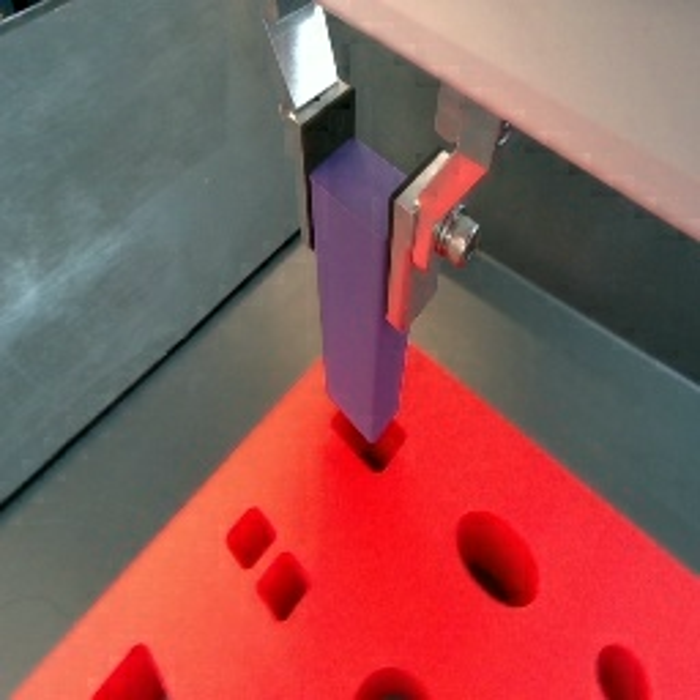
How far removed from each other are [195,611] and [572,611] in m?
0.16

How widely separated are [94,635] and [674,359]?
34.3cm

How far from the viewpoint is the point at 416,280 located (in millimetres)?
126

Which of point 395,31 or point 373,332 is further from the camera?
point 373,332

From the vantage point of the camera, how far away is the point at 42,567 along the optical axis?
0.25 metres

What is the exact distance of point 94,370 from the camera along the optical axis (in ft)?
0.99

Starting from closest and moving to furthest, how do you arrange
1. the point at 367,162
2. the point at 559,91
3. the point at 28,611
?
the point at 559,91 → the point at 367,162 → the point at 28,611

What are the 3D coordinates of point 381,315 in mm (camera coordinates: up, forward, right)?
(9, 143, 13)

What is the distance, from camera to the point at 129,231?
318 millimetres

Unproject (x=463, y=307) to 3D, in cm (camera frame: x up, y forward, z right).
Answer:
(2.4, 31.9, 9.1)

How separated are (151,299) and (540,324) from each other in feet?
0.94

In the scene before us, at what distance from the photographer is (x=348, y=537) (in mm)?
194

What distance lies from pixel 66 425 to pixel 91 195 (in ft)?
0.41

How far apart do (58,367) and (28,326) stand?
2.8cm

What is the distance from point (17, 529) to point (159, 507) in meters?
0.09

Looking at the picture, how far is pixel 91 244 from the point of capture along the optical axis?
30.7 cm

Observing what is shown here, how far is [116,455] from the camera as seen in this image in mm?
287

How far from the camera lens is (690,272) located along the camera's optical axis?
0.816 feet

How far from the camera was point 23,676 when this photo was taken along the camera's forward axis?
226 millimetres

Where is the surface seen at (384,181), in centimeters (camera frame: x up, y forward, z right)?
(3.8, 12.7, 1.3)

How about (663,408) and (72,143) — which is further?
(72,143)

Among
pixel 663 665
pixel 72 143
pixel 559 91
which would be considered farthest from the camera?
pixel 72 143

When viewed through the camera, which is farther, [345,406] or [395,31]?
[345,406]
